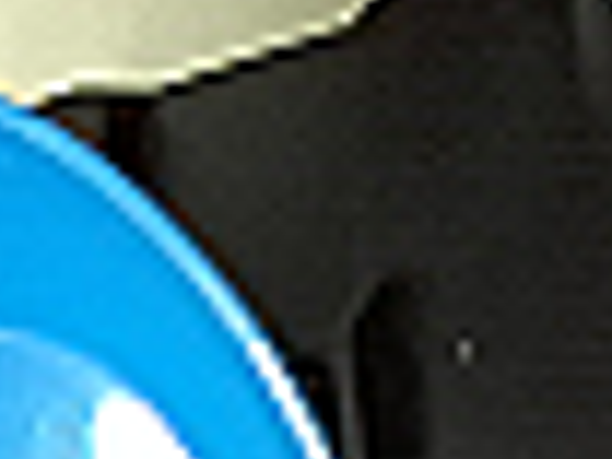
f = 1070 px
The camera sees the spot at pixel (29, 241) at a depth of 7.0 inches.
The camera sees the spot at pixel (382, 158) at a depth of 23.2 inches.
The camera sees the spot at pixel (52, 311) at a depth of 7.5 inches.
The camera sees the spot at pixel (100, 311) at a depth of 7.2 inches.
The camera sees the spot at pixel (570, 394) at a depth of 19.8 inches.
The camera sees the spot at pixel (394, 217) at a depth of 22.6 inches.
